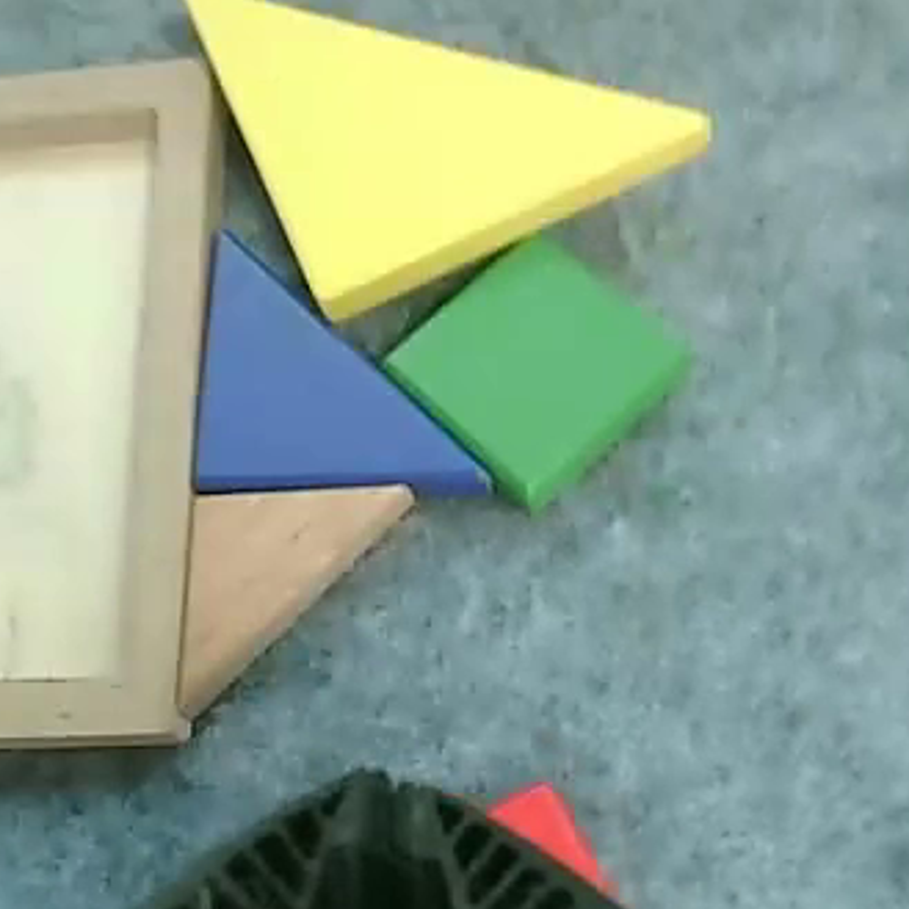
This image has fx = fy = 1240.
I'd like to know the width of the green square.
1.4 inches, roughly.
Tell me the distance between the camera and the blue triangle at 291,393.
7.8 inches or so.
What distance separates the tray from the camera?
I'd say 7.9 inches.
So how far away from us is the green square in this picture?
7.6 inches.
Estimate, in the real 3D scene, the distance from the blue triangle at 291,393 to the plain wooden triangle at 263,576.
Estimated: 1.2 inches.
